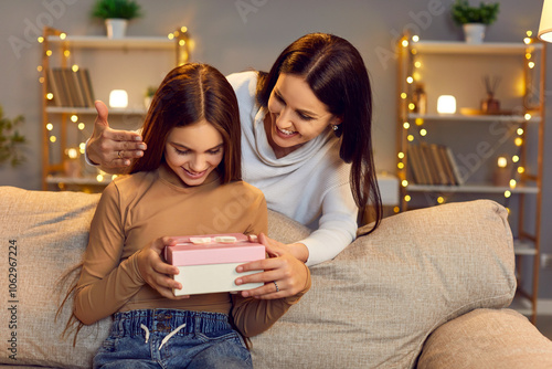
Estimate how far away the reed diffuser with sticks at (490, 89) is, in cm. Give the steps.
Edges: (488, 75), (488, 114)
Actual size ≈ 23.5 cm
Apparent size = 114 - 75 = 39 px
Focal length ≈ 550 px
Depth = focal length * actual size / apparent size = 550 * 23.5 / 39 = 331.4 cm
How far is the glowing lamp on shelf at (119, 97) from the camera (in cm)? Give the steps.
Edges: (109, 98), (128, 98)
Actual size ≈ 11.5 cm
Apparent size = 128 - 109 = 19 px
Depth = focal length * actual size / apparent size = 550 * 11.5 / 19 = 332.9 cm
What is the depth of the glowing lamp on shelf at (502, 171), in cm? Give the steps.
Edges: (503, 155), (501, 186)
Actual size ≈ 18.3 cm
Apparent size = sqrt((503 - 501)^2 + (186 - 155)^2) = 31 px
Depth = focal length * actual size / apparent size = 550 * 18.3 / 31 = 324.7 cm
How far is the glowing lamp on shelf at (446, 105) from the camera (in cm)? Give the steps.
Edges: (436, 104), (456, 104)
Actual size ≈ 11.7 cm
Apparent size = 456 - 436 = 20 px
Depth = focal length * actual size / apparent size = 550 * 11.7 / 20 = 321.8 cm
